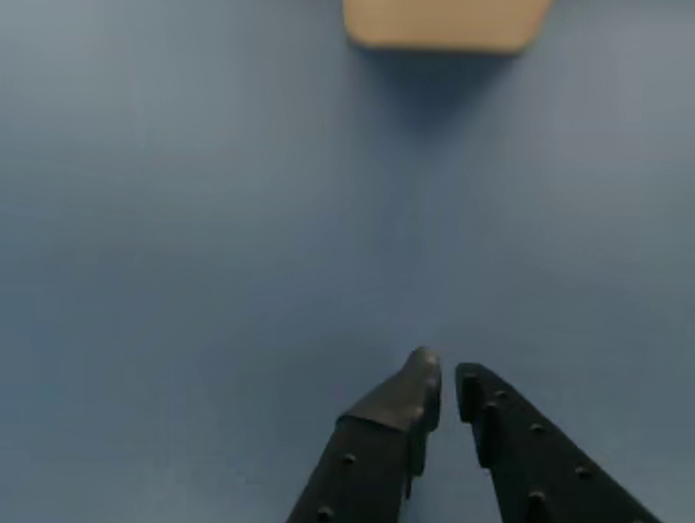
| the surface at column 394, row 7 depth value | 21 cm |
| the surface at column 475, row 493 camera depth | 16 cm |
| depth at the surface at column 367, row 369 | 18 cm |
| the surface at column 467, row 37 depth estimate | 22 cm |
| the surface at column 507, row 343 z distance from camera | 18 cm |
